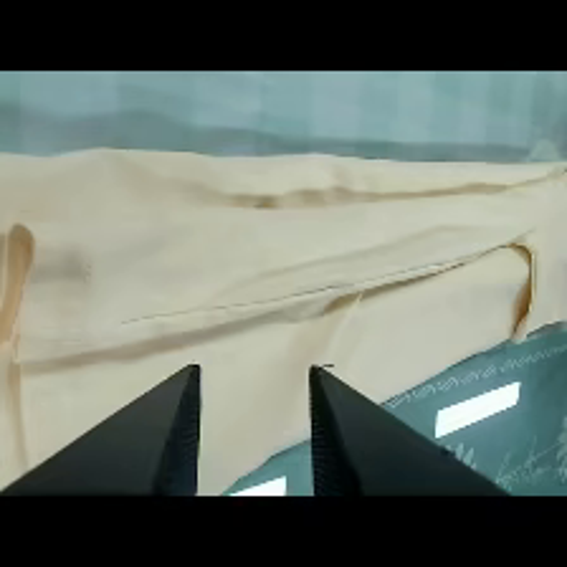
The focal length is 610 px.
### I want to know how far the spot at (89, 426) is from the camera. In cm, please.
25.6 centimetres

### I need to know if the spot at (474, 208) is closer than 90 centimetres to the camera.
Yes

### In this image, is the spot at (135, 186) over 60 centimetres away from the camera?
No

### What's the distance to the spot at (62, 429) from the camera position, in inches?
9.7 inches

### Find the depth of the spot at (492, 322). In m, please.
0.506 metres

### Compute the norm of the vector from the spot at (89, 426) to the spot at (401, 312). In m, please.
0.229 metres

